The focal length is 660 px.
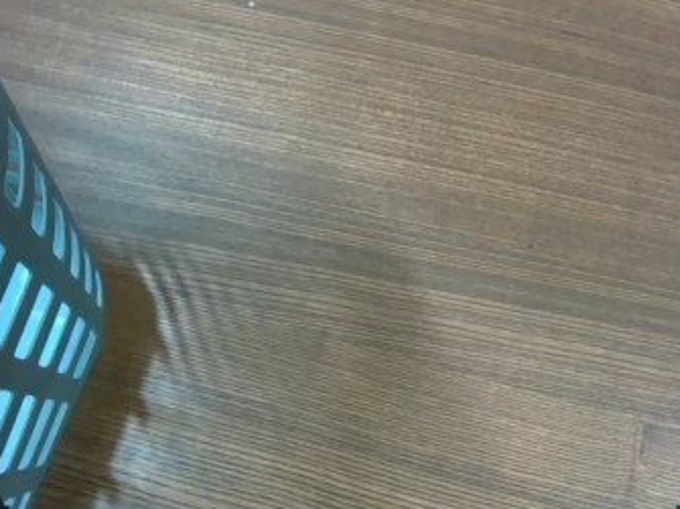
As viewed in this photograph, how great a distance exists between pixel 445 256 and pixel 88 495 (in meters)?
0.209

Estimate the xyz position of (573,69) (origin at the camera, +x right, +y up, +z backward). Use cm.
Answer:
(13.4, 10.5, -38.3)

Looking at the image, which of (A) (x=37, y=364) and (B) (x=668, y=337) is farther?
(B) (x=668, y=337)

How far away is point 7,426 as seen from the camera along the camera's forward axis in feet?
0.731

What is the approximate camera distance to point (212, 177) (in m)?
0.352

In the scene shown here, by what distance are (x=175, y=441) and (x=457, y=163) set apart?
20.5 cm

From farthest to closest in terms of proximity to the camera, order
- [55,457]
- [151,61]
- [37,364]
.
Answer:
[151,61]
[55,457]
[37,364]

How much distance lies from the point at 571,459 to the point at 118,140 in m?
0.284

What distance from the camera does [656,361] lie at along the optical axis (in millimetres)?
331

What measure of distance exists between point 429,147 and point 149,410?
0.656 feet

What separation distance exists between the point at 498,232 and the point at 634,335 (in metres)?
0.088

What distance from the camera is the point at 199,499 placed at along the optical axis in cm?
30.1

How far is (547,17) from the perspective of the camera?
1.290 feet

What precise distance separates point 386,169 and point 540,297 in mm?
106

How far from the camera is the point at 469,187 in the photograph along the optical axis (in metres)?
0.357

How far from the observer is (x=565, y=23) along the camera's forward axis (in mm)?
392

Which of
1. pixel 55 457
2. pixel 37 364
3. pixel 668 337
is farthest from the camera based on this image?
pixel 668 337

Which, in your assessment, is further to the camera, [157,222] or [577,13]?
[577,13]

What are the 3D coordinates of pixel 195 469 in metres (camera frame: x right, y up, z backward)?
(-0.068, -0.102, -0.306)

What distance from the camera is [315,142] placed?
0.361m

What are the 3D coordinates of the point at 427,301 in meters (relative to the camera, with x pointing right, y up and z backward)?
(0.045, -0.024, -0.336)

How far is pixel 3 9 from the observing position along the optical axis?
37.9 cm

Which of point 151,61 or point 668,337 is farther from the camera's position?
point 151,61
